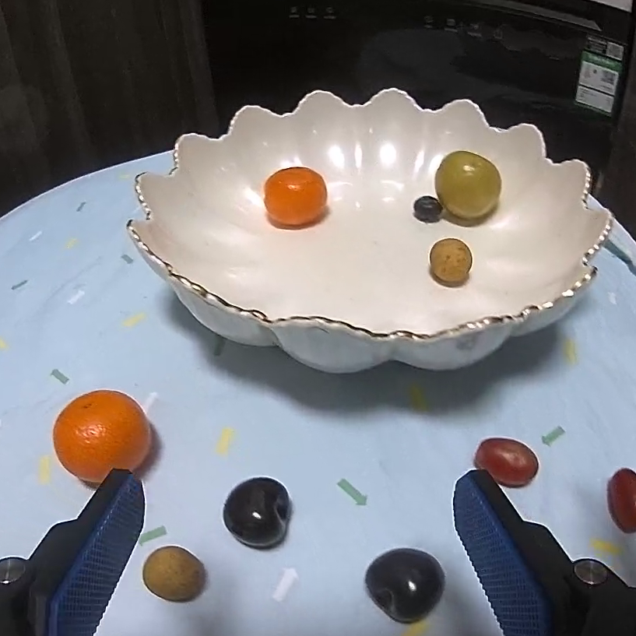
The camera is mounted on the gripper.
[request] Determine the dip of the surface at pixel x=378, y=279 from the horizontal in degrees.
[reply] 2 degrees.
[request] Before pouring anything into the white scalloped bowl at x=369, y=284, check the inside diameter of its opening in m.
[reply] 0.27 meters.
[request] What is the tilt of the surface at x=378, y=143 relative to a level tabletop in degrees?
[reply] 44 degrees.
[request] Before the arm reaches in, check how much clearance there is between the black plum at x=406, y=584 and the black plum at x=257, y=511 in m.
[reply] 0.04 meters.
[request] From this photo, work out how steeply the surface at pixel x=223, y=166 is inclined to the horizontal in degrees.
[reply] 54 degrees.
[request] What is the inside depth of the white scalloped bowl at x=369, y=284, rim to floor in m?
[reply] 0.06 meters.
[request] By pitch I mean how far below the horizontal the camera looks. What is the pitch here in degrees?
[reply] 44 degrees.
